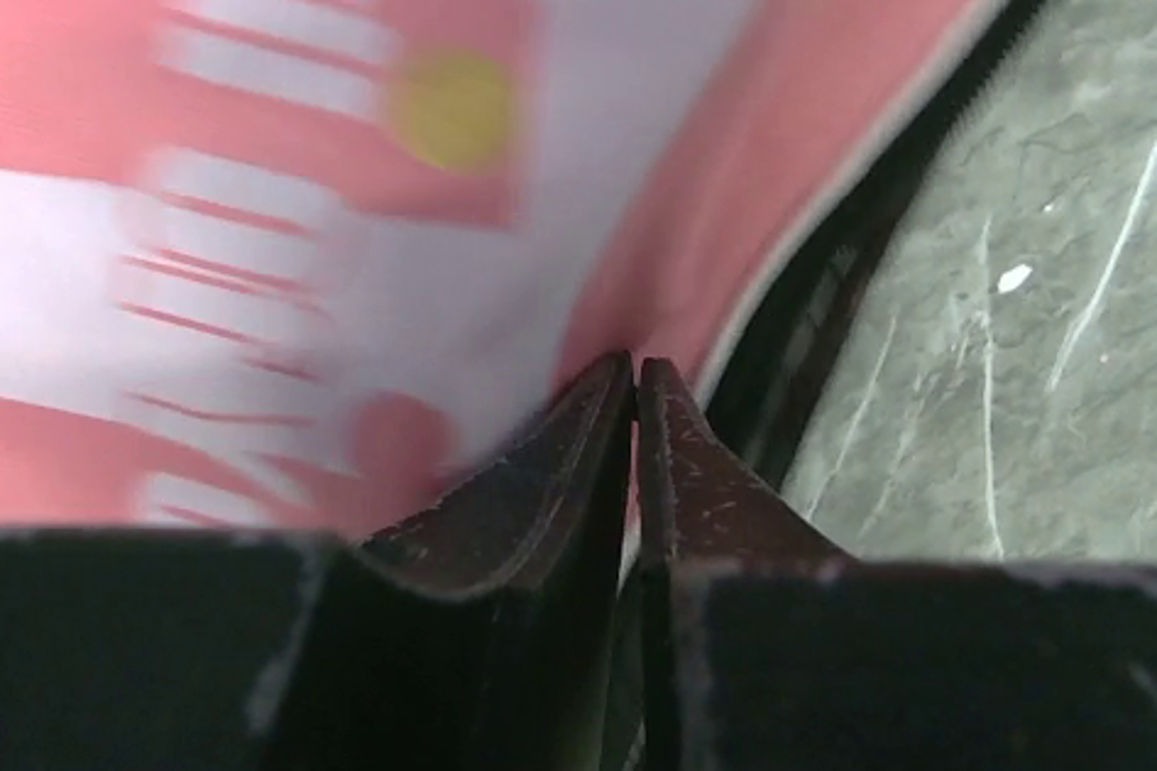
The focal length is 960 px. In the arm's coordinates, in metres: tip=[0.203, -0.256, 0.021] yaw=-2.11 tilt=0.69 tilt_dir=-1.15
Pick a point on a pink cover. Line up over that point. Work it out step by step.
Pink cover: at (390, 45)
Where the gripper would land: (603, 348)
Gap right in the image ~ -0.031 m
Gap up in the image ~ 0.050 m
Image right, in the arm's axes = (cos(yaw), sin(yaw)) = (cos(-2.11), sin(-2.11)) = (-0.513, -0.858)
Image up, in the arm's axes = (-sin(yaw), cos(yaw)) = (0.858, -0.513)
Move = gap right * image right + gap up * image up = -0.031 * (-0.513, -0.858) + 0.050 * (0.858, -0.513) = (0.059, 0.001) m
Goal = tip + move = (0.203, -0.256) + (0.059, 0.001) = (0.262, -0.255) m
Distance to move = sqrt(0.059**2 + 0.001**2) = 0.059 m
Lined up before moving (within 0.02 m)? 0.059 >= 0.02, so no
